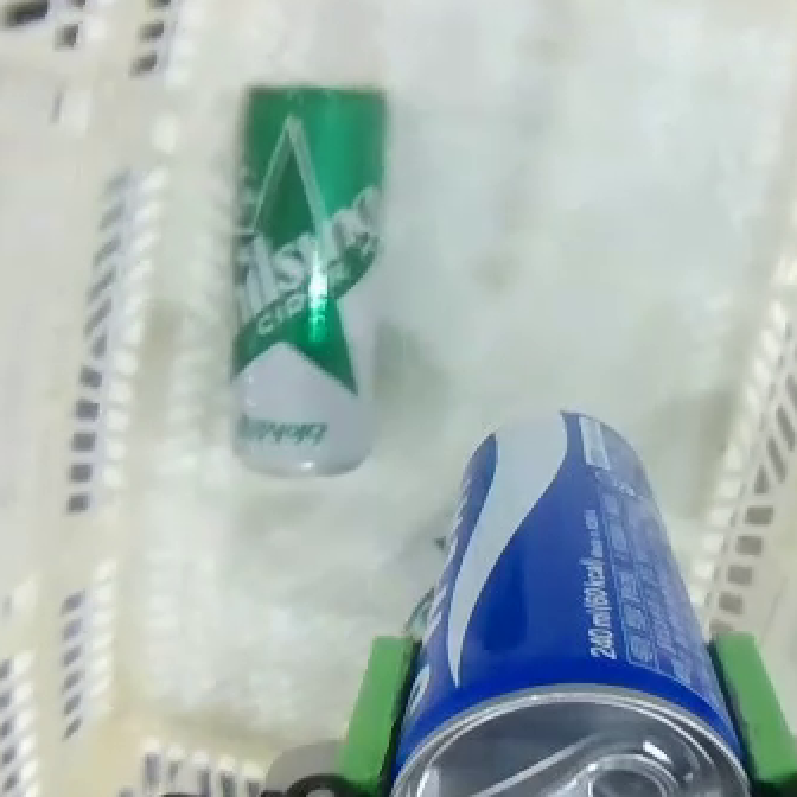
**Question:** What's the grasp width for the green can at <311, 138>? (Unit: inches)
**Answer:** 1.9 in.

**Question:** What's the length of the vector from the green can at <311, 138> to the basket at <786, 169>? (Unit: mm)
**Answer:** 180 mm.

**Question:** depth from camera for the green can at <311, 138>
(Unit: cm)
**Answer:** 25.6 cm.

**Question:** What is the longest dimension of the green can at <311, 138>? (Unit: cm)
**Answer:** 12.8 cm.

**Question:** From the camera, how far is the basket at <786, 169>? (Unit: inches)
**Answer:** 12.3 in.

